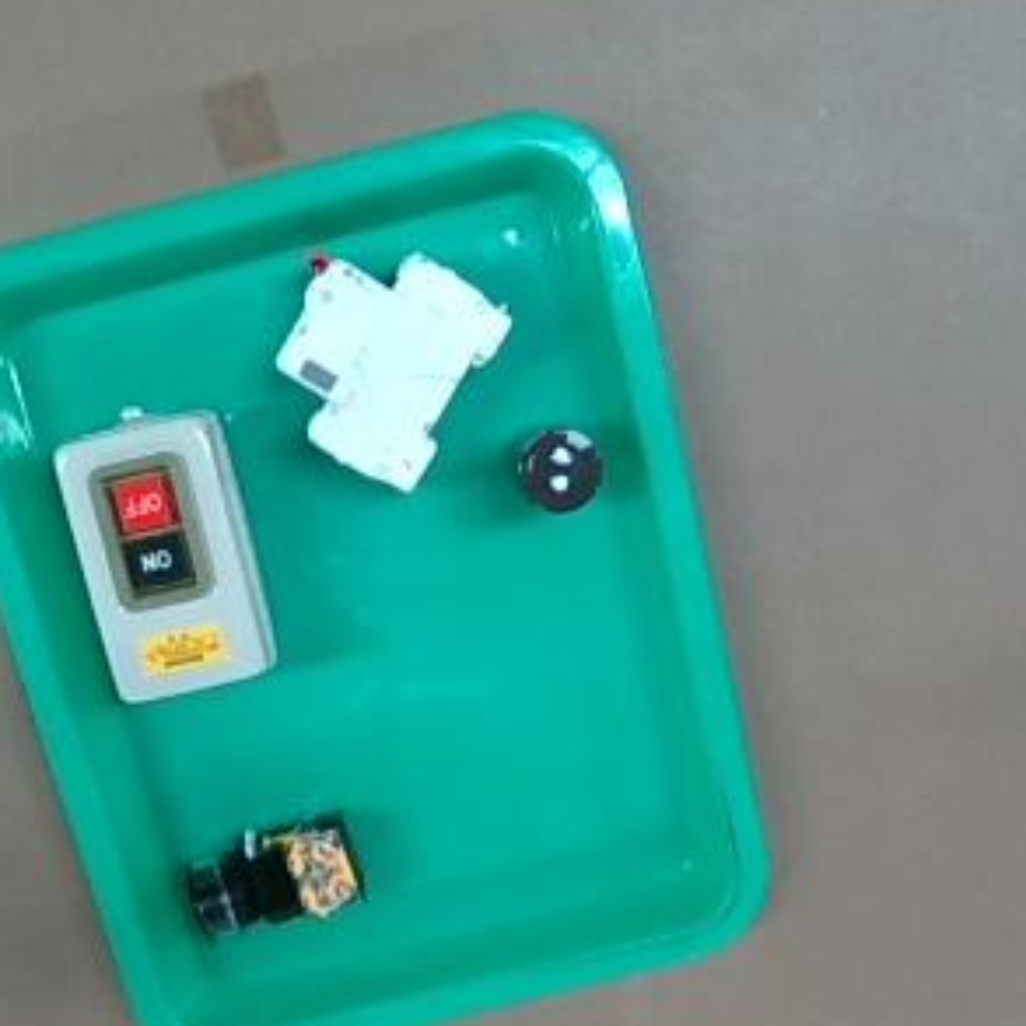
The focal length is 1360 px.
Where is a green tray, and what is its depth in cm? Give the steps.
Position in the image: (670, 684)
Opposite edges: (249, 185), (457, 1017)
Apparent span = √((457 - 249)² + (1017 - 185)²) = 858 px
Physical span ≈ 33.4 cm
Distance from the camera = focal length · physical span / apparent span = 1360 · 33.4 / 858 = 52.9 cm
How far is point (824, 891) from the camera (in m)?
0.577
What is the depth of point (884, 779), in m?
0.566
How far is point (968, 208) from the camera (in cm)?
51.4
